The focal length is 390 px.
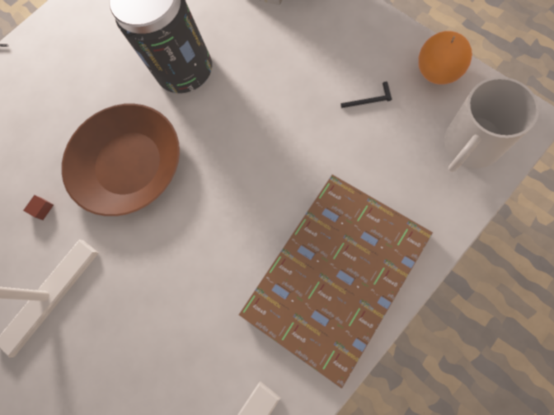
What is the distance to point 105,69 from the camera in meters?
0.612

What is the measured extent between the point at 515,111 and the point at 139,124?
49.9 cm

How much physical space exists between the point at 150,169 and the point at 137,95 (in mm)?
126

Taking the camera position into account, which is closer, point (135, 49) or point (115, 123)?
point (135, 49)

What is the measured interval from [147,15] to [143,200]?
8.89 inches

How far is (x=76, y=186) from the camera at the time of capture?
0.541 metres

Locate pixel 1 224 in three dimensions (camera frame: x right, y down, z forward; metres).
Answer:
(-0.384, 0.024, 0.560)

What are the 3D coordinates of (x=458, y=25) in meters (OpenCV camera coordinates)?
(0.598, -0.597, 1.238)

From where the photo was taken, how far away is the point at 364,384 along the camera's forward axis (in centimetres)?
98.5

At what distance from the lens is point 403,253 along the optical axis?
46.3 cm

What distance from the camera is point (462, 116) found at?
44.2 centimetres

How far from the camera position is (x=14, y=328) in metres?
0.503

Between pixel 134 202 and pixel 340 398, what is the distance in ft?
1.179

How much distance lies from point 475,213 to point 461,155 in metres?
0.094

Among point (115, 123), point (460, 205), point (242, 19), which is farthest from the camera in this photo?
point (242, 19)

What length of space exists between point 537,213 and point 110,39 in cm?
111.4

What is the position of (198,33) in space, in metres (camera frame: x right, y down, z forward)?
(-0.104, -0.233, 0.521)

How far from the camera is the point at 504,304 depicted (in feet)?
3.255

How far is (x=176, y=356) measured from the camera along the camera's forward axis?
0.479m

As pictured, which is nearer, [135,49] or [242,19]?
[135,49]

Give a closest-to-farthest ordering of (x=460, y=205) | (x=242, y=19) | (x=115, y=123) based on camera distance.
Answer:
(x=460, y=205)
(x=115, y=123)
(x=242, y=19)

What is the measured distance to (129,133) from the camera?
1.871 ft
